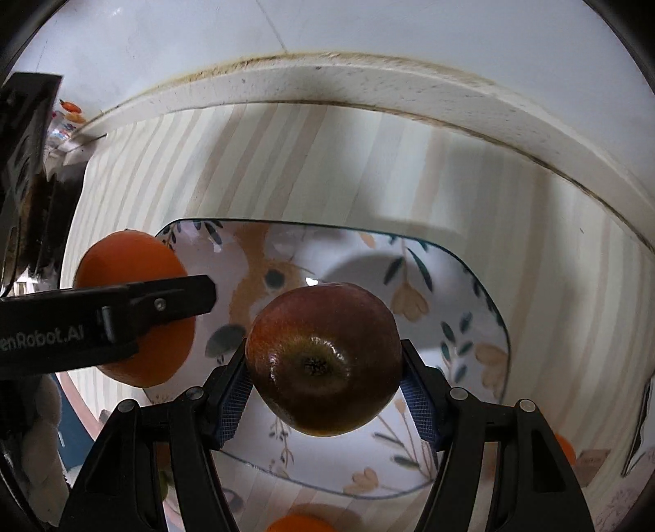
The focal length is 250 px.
How far apart are pixel (487,253) and pixel (166,192) in real space, point to point, in millimetres? A rough figure will do. -> 281 mm.
Let me know whether pixel (152,391) is farther from the camera than 100 mm. -> Yep.
Is pixel (271,353) set back farther from the camera than pixel (166,192)? -> Nope.
Of pixel (487,253) and pixel (389,339), which lies nearer to the camera? -> Pixel (389,339).
